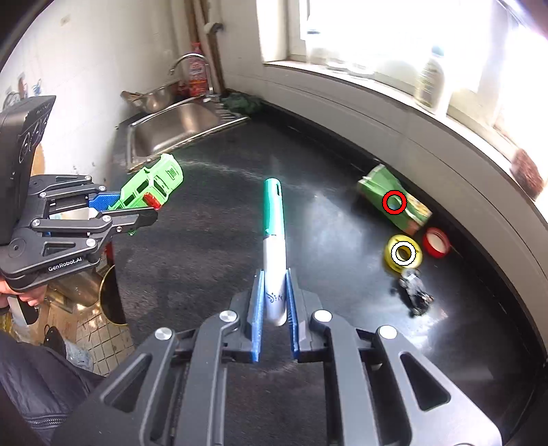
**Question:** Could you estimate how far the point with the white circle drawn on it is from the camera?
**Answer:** Close to 27.9 cm.

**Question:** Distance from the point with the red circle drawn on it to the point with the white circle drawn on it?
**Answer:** I get 8.2 cm.

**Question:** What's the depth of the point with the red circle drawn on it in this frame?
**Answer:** The point with the red circle drawn on it sits about 30.0 cm away.

